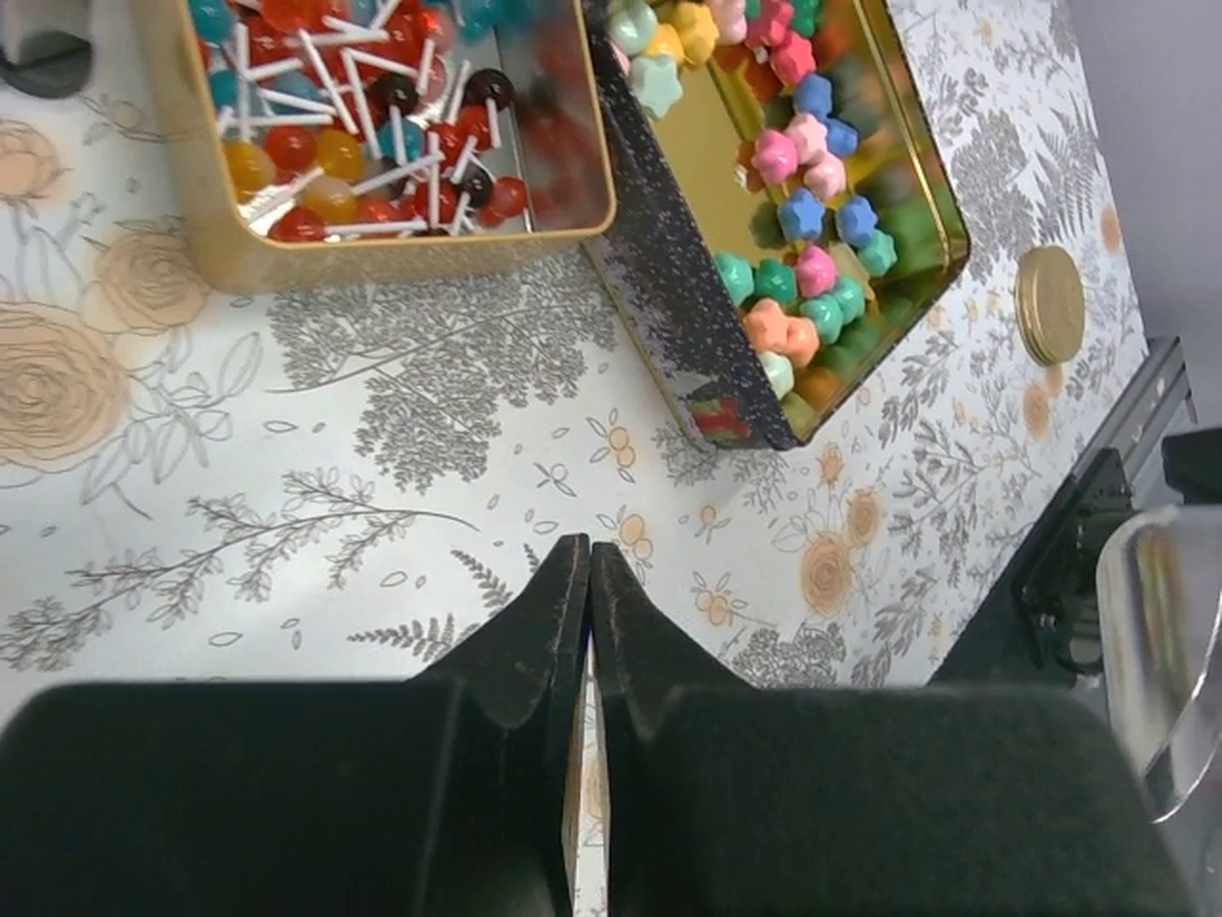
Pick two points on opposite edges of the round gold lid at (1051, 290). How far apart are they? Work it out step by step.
Real size ~ 8.1 cm
Edge pixels: (1051, 247), (1051, 363)
Size in the image = 363 - 247 = 116 px
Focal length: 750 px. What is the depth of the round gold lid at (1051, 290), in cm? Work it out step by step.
Depth = focal length * real size / size in the image = 750 * 8.1 / 116 = 52.4 cm
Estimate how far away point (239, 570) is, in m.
0.21
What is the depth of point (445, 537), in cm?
25.2
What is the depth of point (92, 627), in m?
0.19
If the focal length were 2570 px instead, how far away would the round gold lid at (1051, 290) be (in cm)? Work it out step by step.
Depth = focal length * real size / size in the image = 2570 * 8.1 / 116 = 179.5 cm
